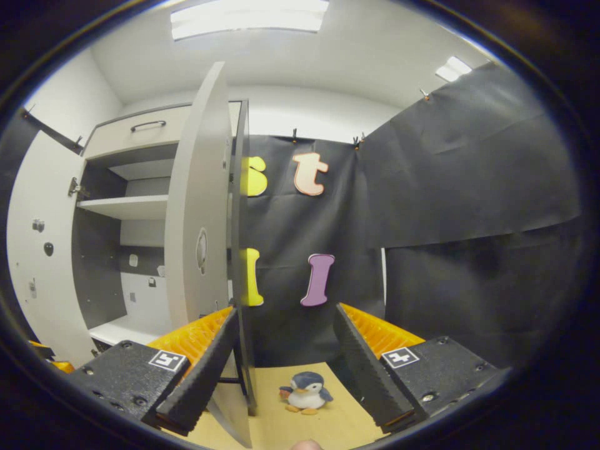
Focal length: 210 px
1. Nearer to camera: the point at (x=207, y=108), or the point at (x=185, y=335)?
the point at (x=185, y=335)
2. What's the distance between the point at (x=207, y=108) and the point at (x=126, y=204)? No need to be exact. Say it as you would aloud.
forty centimetres
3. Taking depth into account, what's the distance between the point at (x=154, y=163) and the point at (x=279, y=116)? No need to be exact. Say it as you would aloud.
one hundred one centimetres
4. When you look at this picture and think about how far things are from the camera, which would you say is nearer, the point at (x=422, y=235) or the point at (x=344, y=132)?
the point at (x=422, y=235)
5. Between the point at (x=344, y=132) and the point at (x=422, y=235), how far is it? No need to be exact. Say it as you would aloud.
ninety-eight centimetres
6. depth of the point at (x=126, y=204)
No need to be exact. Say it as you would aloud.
thirty-six centimetres
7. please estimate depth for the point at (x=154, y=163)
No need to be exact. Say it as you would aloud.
forty-eight centimetres
